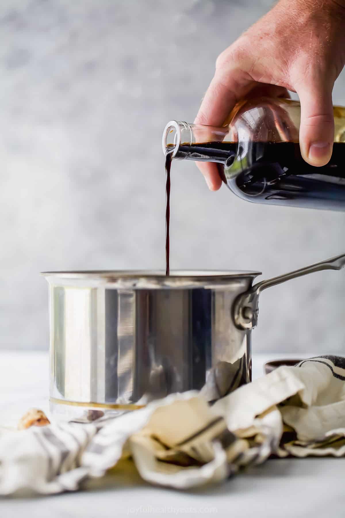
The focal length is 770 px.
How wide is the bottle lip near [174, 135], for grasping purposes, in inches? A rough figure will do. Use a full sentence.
The width across the bottle lip near [174, 135] works out to 1 in.

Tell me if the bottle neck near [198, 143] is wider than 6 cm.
no

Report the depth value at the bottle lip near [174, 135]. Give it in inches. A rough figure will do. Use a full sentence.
Measured from the camera, the bottle lip near [174, 135] is 24 in away.

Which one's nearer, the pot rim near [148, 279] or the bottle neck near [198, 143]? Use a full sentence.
Comparing the pot rim near [148, 279] with the bottle neck near [198, 143], the nearer to the camera is the pot rim.

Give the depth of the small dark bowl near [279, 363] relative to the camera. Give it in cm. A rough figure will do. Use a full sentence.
In this image, the depth of the small dark bowl near [279, 363] is roughly 66 cm.

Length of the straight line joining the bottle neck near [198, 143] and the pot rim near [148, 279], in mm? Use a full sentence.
In the real scene, the bottle neck near [198, 143] and the pot rim near [148, 279] are separated by 139 mm, point to point.

